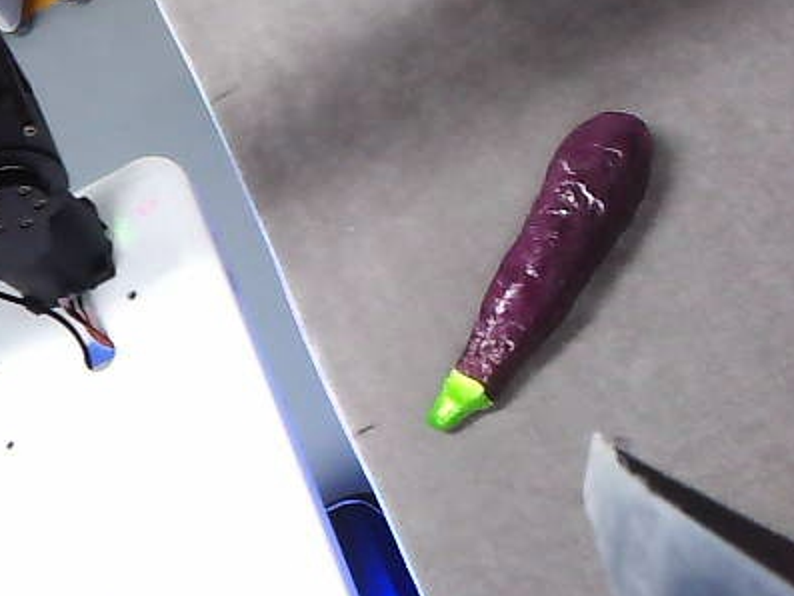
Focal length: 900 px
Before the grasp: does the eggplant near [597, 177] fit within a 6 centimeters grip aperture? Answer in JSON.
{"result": true}
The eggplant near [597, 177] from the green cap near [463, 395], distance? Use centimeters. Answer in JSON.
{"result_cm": 11.4}
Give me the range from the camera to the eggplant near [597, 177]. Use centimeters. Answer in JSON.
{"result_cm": 40.4}
